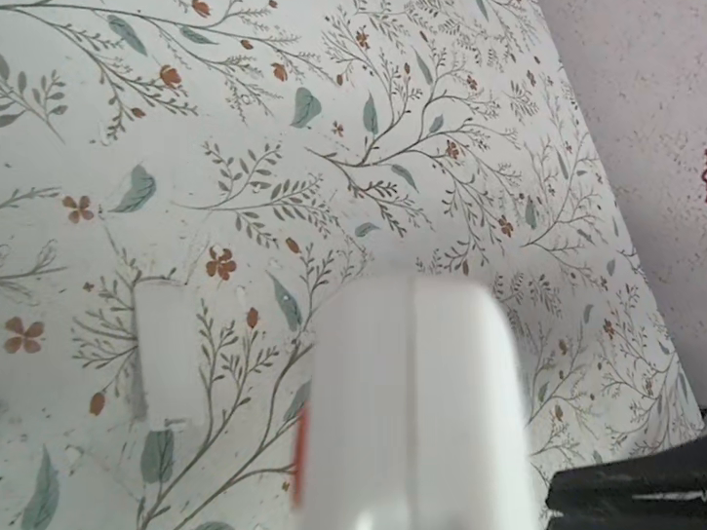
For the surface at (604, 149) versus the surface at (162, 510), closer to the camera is the surface at (162, 510).
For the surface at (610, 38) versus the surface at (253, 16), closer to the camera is the surface at (253, 16).
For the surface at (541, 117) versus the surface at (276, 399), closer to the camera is the surface at (276, 399).
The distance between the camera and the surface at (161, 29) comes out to 34.5 cm.
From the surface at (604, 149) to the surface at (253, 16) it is 53.4 cm.
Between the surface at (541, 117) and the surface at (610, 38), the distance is 20.1 cm.
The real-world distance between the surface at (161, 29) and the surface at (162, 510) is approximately 21.8 cm.
